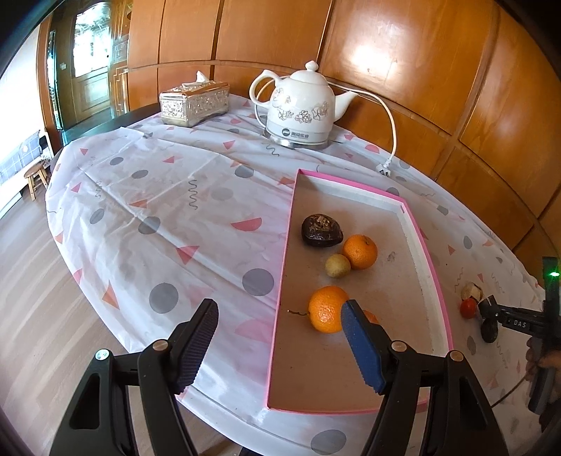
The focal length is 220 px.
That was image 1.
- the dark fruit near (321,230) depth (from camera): 0.23 m.
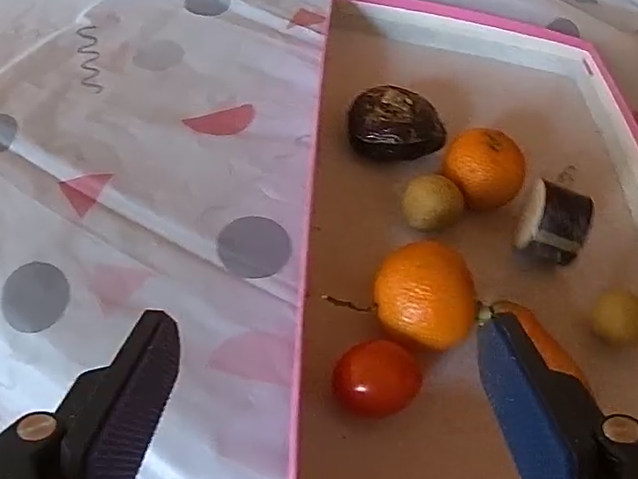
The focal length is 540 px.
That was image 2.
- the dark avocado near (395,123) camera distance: 0.25 m.
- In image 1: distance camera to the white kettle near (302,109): 0.36 m.
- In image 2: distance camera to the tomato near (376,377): 0.16 m.
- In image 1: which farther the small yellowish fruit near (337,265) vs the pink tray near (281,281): The small yellowish fruit.
